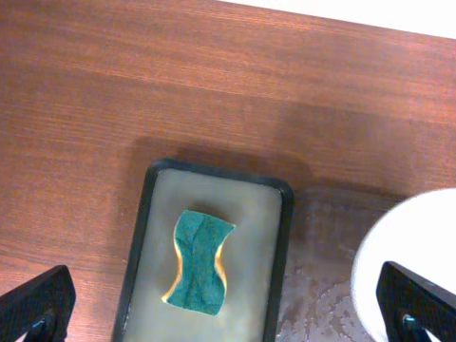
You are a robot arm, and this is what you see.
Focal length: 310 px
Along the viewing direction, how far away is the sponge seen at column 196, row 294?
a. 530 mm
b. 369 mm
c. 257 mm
b
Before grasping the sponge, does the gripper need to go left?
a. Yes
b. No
a
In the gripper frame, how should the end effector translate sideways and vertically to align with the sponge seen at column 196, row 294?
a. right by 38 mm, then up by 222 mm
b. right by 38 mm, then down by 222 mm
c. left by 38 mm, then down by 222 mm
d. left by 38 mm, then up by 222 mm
c
